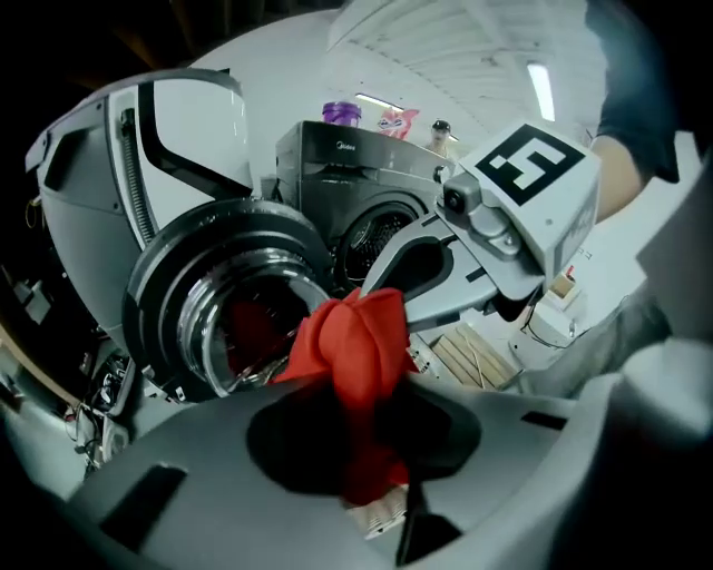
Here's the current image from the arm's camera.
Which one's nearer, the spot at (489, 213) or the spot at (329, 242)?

spot at (489, 213)

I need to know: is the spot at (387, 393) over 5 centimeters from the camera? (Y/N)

Y

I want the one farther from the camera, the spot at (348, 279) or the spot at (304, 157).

spot at (348, 279)

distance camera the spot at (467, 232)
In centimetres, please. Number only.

10.2

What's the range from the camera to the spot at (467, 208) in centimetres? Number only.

9.4

